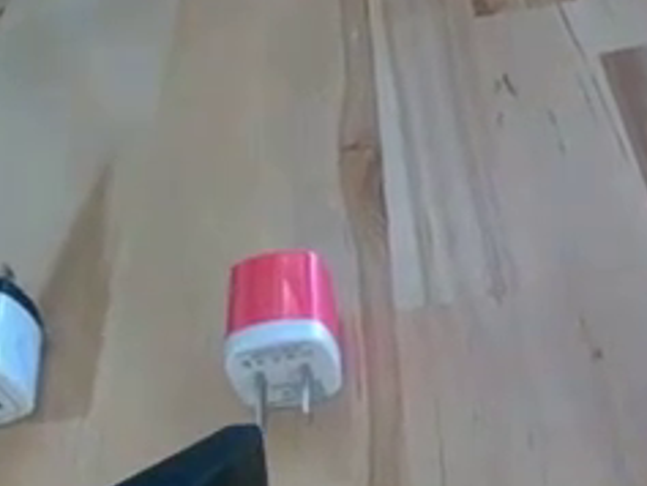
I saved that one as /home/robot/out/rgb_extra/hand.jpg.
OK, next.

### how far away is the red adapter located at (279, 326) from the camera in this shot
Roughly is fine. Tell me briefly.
The depth is 241mm.

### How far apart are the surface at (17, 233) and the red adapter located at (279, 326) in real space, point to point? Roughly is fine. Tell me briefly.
Straight line: 144mm.

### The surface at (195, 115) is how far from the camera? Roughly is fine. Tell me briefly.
Somewhere near 370mm.

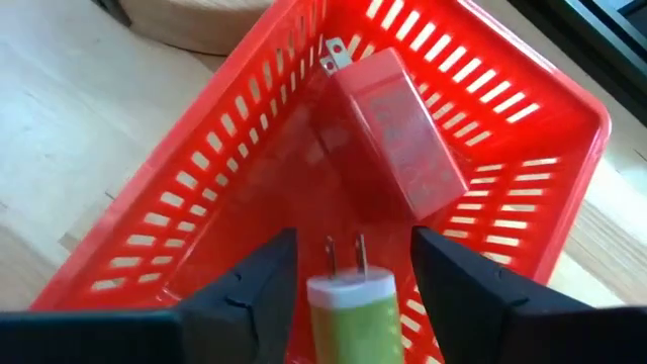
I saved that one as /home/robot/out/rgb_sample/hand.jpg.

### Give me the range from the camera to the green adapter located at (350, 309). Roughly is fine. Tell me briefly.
109mm, roughly.

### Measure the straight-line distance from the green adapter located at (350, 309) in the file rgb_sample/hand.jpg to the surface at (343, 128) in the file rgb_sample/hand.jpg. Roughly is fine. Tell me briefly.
approx 62mm

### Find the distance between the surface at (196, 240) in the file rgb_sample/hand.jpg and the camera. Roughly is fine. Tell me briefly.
Approximately 130mm.

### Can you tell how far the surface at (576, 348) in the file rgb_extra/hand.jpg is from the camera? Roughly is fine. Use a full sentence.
The camera is 248mm from the surface at (576, 348) in the file rgb_extra/hand.jpg.

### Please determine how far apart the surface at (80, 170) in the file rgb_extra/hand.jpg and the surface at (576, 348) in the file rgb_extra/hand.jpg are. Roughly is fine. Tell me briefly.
Straight line: 208mm.

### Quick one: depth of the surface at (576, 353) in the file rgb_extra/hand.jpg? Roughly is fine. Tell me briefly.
It's about 247mm away.

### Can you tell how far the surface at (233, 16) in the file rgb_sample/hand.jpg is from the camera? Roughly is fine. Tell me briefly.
Somewhere near 119mm.

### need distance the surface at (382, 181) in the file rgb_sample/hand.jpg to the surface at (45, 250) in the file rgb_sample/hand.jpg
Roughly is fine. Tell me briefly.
About 128mm.

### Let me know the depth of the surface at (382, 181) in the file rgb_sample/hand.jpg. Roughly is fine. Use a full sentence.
The surface at (382, 181) in the file rgb_sample/hand.jpg sits about 110mm away.

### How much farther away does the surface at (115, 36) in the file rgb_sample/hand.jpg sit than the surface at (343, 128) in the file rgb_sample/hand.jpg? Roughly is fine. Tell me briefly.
It's 22mm deeper.

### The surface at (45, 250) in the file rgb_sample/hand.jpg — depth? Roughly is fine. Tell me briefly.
122mm.

